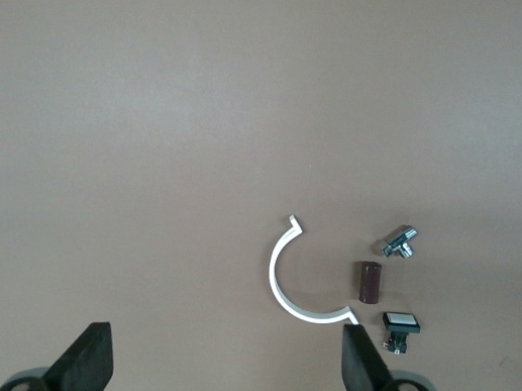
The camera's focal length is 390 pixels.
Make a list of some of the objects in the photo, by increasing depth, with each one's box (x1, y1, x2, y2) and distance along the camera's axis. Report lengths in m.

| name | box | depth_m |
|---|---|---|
| dark brown cylinder | [359, 262, 382, 304] | 0.599 |
| white curved plastic part | [269, 215, 358, 324] | 0.616 |

